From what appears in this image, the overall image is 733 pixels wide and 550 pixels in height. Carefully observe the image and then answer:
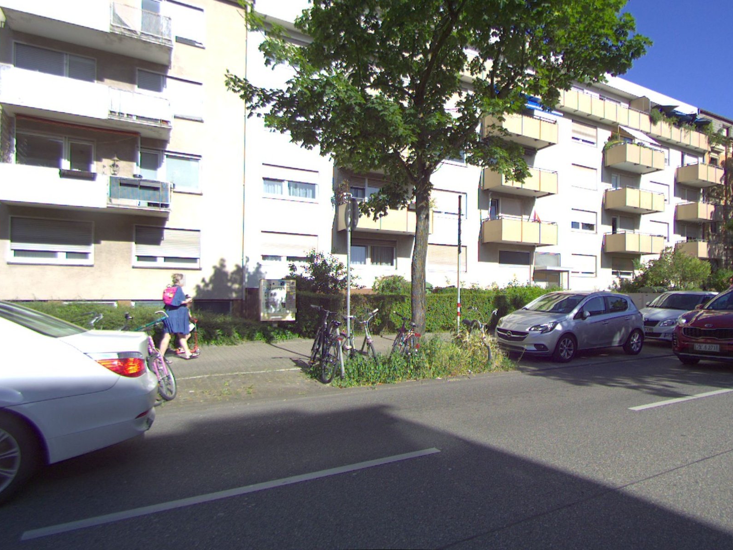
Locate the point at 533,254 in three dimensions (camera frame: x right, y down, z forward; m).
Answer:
(9.84, -1.18, 25.97)

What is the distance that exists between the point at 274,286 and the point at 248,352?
2.74 m

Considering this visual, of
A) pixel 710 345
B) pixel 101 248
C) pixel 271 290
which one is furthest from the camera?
pixel 101 248

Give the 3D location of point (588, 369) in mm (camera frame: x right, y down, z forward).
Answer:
(4093, 1664, 8045)

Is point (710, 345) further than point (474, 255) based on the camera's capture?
No

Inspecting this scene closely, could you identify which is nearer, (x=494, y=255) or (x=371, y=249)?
(x=371, y=249)

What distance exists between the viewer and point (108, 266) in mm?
16524

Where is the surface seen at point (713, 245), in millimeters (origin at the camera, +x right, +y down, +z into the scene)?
(25866, -2097, 32153)

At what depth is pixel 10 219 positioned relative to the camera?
15.4m

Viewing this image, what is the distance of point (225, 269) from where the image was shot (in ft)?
59.9

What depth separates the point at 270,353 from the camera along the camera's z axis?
933cm

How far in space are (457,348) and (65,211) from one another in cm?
1455

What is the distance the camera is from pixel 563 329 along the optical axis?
9.39m

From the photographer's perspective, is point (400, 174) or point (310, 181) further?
point (310, 181)

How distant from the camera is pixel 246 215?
18.6 meters

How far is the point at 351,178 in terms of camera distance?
20.9 meters

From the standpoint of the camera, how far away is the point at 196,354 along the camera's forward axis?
910 cm

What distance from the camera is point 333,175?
20.3m

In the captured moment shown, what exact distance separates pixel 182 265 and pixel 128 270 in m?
1.79

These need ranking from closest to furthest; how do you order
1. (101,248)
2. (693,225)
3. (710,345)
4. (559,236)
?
(710,345) < (101,248) < (559,236) < (693,225)

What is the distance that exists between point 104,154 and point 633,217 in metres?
30.9

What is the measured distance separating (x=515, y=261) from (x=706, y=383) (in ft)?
62.9

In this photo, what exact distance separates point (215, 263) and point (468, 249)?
41.5 ft
